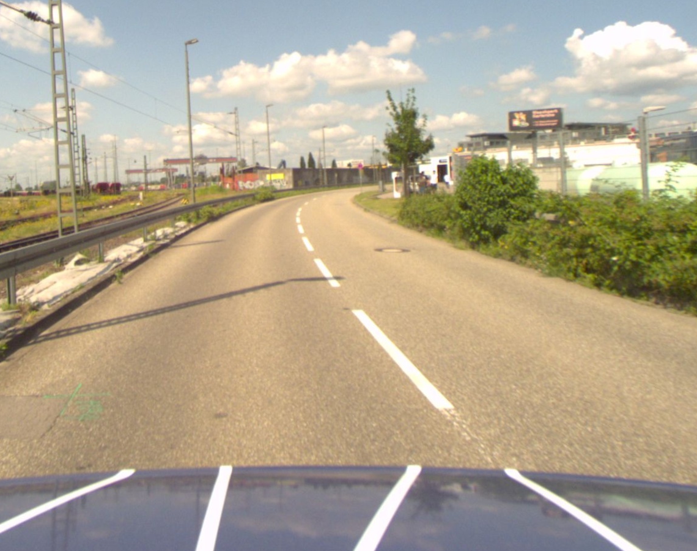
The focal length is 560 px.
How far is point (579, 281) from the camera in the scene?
8.95 metres

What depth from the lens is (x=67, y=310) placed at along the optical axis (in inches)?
264

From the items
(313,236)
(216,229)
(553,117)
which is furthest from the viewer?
(553,117)

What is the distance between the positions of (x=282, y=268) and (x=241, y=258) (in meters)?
1.80

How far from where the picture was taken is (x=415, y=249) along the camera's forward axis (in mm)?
14049

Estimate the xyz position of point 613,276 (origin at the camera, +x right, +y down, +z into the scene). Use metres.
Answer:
(3.18, -0.06, 8.00)

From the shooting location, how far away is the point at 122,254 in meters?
13.5

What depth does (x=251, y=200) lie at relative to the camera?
39.3 meters

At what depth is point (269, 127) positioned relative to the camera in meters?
59.7

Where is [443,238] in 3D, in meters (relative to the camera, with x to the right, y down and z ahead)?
(2.22, -0.99, 15.04)

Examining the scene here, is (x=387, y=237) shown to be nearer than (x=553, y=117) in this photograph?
Yes

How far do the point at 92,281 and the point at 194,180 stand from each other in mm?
23825

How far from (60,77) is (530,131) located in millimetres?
33378

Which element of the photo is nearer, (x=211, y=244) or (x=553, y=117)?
(x=211, y=244)

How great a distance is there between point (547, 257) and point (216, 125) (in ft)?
118

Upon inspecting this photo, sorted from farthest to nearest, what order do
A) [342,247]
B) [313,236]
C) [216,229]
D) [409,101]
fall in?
1. [409,101]
2. [216,229]
3. [313,236]
4. [342,247]

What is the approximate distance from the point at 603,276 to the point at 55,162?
32.2 feet

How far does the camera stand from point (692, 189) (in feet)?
37.0

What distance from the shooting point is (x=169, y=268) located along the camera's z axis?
1080 cm

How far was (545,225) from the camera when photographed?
429 inches

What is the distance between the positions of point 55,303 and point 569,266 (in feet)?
24.2

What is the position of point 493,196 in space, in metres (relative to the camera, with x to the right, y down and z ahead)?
(2.71, -1.62, 11.83)
